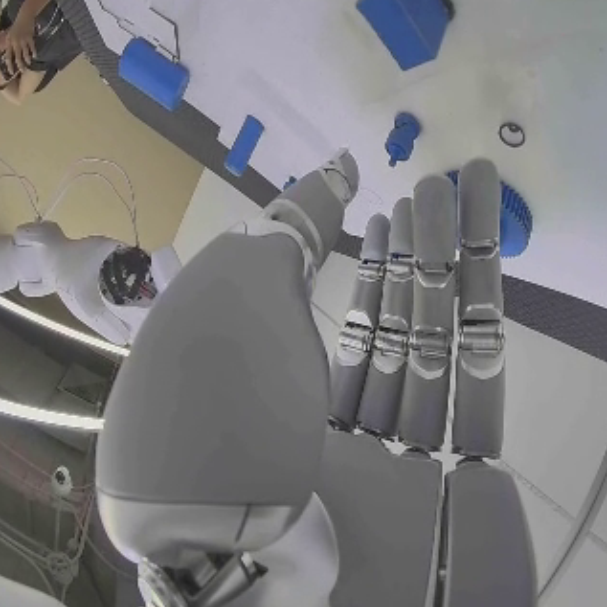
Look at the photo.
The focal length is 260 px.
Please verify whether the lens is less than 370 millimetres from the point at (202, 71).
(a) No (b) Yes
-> b
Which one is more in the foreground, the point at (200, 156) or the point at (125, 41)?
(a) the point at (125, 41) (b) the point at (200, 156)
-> a
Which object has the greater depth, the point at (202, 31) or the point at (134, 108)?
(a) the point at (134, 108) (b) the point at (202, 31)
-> a
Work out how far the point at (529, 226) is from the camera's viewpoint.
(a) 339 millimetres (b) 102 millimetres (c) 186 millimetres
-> b
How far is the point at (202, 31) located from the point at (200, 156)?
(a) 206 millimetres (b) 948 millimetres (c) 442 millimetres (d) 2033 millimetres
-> c
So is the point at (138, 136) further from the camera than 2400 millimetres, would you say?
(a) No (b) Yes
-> a
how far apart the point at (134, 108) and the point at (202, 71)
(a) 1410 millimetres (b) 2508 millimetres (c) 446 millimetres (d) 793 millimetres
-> c
